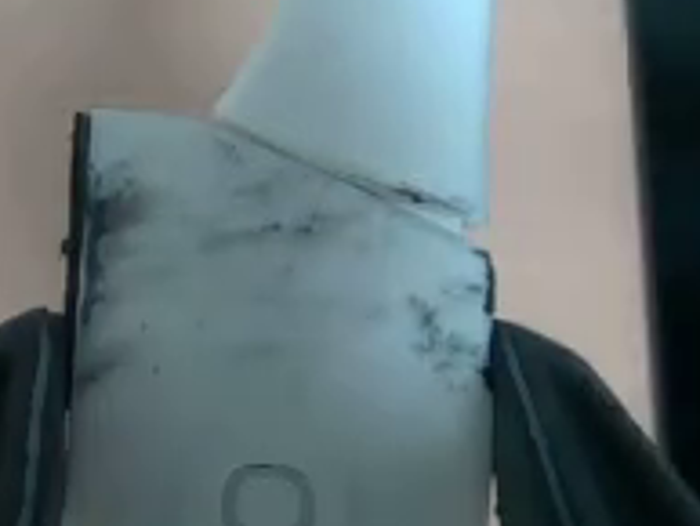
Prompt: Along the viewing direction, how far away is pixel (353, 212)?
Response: ~12.3 cm

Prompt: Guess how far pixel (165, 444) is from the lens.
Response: ~11.5 cm

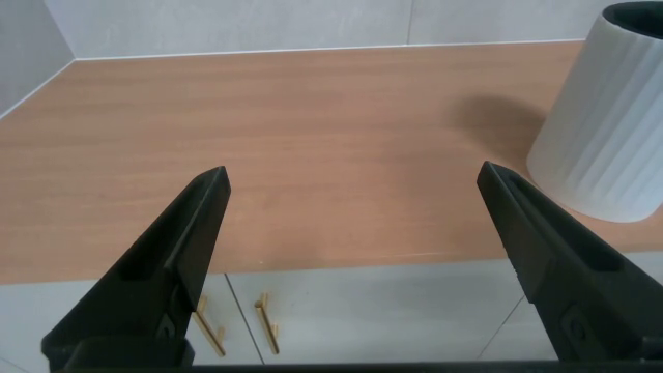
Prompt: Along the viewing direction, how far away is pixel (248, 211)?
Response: ~41.4 cm

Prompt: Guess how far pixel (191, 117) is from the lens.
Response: ~57.7 cm

